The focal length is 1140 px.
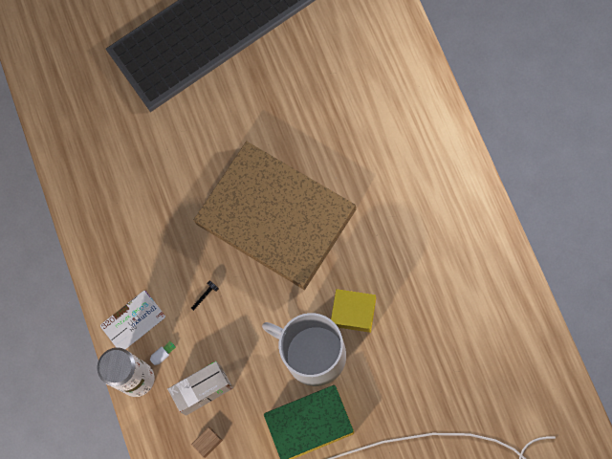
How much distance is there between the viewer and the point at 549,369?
64.28 inches

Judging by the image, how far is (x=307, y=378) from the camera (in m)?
1.57

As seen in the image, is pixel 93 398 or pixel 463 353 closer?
pixel 463 353

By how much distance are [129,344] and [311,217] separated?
1.084ft

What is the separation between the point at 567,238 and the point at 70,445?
110.8 cm

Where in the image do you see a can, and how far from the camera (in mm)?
[125,372], 1545 mm

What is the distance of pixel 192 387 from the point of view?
1617 millimetres

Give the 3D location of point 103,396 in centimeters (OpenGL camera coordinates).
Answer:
(-41.7, -34.4, -234.3)

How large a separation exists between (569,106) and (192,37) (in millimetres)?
971

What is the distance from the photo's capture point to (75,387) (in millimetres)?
2353

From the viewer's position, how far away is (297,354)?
65.51 inches

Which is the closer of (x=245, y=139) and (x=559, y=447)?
(x=559, y=447)

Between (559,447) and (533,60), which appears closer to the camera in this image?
(559,447)

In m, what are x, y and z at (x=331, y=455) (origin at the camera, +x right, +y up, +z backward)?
(0.036, -0.324, -1.626)

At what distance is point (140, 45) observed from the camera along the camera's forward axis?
179.9cm

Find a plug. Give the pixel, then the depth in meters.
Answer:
[162,353], 1.672 meters

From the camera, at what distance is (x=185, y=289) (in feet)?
5.60

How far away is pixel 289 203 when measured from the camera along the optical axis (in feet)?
5.57

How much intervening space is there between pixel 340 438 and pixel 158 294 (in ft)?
1.15
